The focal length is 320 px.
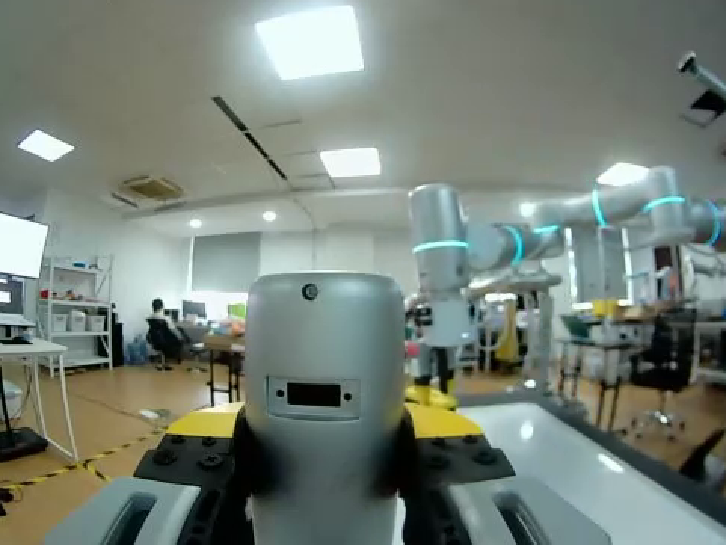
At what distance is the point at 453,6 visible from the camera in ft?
4.43

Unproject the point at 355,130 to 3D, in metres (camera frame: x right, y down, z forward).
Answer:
(-0.050, -1.331, 2.801)

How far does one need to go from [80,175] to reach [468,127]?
14.994 feet

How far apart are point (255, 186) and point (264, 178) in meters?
0.30

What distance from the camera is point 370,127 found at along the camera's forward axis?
2.76 metres

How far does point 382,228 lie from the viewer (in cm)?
510.6

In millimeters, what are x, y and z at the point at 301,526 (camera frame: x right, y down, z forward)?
(-16, 74, 70)

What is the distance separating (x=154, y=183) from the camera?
341.2cm

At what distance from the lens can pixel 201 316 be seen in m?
5.05

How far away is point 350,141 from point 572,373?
3045 millimetres

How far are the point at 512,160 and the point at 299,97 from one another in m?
2.48

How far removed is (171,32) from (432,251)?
2.10 m

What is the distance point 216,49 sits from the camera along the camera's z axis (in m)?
1.56

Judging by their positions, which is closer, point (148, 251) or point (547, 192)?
point (547, 192)

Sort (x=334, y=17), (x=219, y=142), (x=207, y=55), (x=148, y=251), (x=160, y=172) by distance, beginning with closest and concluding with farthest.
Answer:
(x=334, y=17) < (x=207, y=55) < (x=219, y=142) < (x=160, y=172) < (x=148, y=251)

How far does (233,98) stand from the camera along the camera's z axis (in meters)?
2.14

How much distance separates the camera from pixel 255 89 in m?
2.08

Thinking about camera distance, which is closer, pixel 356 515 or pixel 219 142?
pixel 356 515

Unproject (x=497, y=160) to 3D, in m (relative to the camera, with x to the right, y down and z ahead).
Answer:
(1.580, -1.275, 3.326)

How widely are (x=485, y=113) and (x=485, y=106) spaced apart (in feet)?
0.37

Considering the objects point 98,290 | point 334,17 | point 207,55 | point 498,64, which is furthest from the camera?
point 98,290

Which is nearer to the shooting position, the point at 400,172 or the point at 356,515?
the point at 356,515

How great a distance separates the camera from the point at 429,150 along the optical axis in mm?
3179
